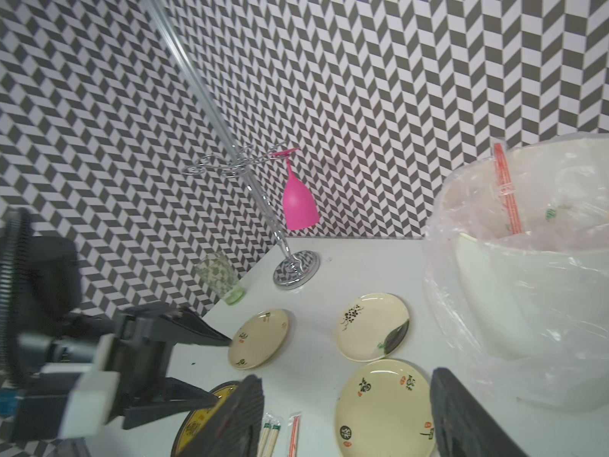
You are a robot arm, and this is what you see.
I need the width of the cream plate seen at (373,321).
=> 149mm.
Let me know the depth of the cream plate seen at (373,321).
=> 499mm.
